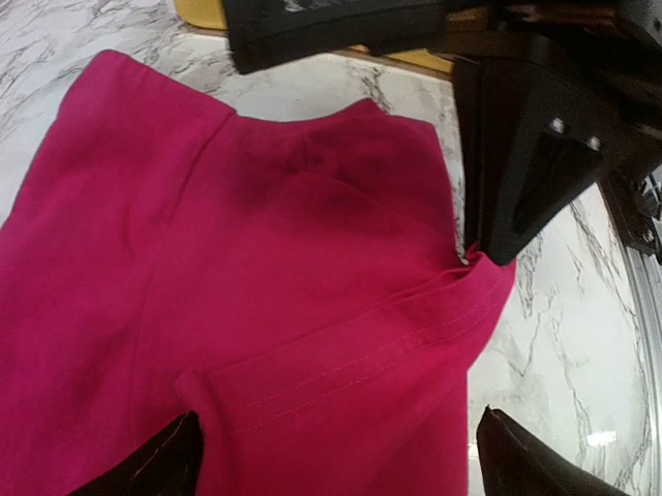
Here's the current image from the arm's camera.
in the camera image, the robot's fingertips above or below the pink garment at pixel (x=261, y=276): below
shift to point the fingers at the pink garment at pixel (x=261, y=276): 1.2 in left, then 1.0 in up
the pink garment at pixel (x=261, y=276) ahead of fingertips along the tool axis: 2.1 in
